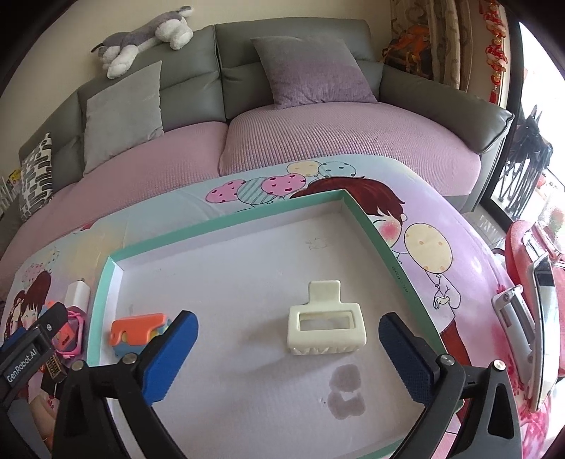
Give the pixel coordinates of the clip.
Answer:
(327, 327)

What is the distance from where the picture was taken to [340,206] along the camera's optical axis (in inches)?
9.17

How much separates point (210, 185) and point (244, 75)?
0.683 metres

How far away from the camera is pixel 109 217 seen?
312 millimetres

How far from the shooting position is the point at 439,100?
0.518m

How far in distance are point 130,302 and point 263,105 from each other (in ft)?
2.708

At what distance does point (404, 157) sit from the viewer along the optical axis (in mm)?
414

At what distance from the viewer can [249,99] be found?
0.705 m

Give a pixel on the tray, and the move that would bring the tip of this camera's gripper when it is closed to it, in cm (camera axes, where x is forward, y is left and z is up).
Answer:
(226, 226), offset (9.2, 6.4, 6.1)

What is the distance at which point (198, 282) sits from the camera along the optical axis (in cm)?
20.0

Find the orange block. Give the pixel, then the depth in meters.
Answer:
(138,330), 0.147 meters

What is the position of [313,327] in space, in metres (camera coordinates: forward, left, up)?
(0.158, -0.021, -0.059)

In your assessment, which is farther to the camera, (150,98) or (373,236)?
(150,98)

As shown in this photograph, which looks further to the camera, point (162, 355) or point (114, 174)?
point (114, 174)

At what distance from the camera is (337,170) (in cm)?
31.1

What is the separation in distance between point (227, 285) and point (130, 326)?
104mm

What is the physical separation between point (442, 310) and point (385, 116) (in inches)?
24.15

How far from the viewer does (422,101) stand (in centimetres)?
58.0

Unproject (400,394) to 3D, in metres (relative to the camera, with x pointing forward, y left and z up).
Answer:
(0.118, -0.084, -0.107)

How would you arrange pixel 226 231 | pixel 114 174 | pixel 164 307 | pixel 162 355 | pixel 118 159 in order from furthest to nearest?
pixel 118 159 → pixel 114 174 → pixel 226 231 → pixel 164 307 → pixel 162 355
